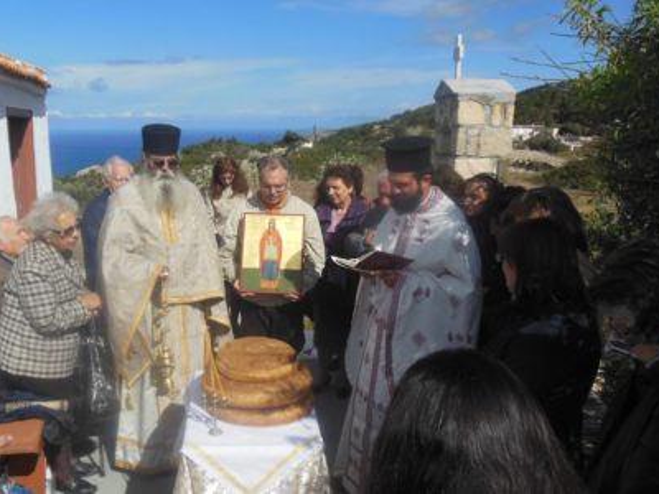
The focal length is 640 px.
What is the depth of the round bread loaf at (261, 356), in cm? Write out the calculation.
Endpoints: (214, 359), (297, 359)
Physical span ≈ 39.1 cm
Span in pixels = 297 - 214 = 83 px
Distance = focal length × physical span / span in pixels = 640 × 39.1 / 83 = 301.5 cm
